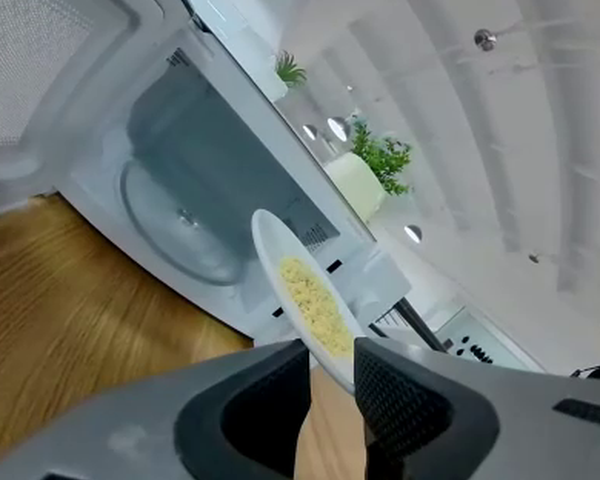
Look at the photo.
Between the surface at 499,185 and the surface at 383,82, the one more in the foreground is the surface at 499,185.
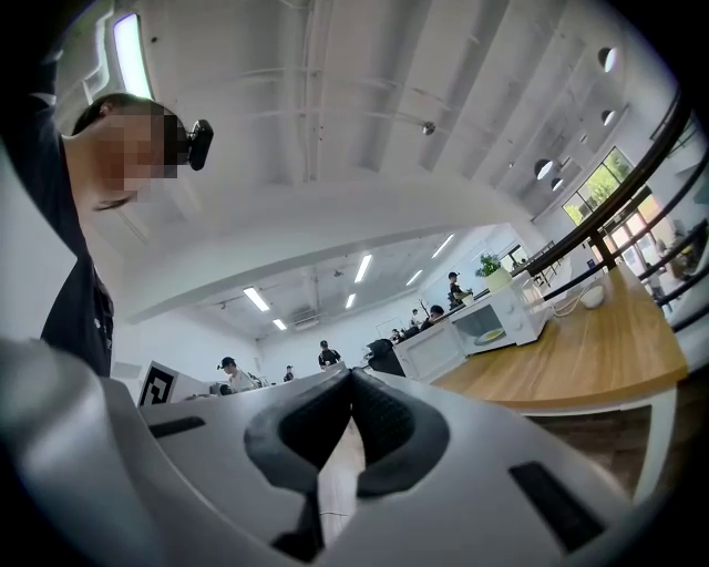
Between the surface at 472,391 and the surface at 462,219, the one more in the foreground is the surface at 472,391.
